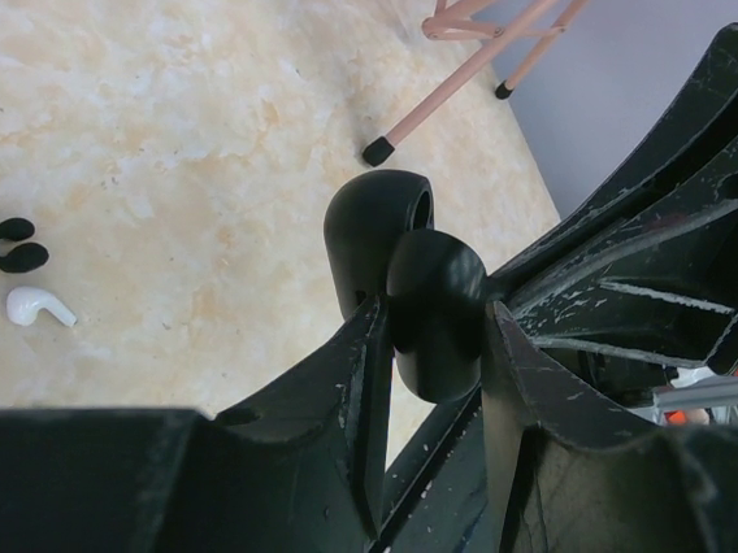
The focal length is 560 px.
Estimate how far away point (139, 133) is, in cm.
34.1
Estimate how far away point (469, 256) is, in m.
0.127
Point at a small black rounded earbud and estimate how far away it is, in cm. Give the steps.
Pixel: (29, 255)
Opposite edges: (0, 223), (27, 272)
Apparent span = √((27 - 0)² + (272 - 223)²) = 56 px
Actual span ≈ 2.7 cm
Depth = focal length × actual span / apparent span = 560 × 2.7 / 56 = 27.0 cm
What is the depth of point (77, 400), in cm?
27.6
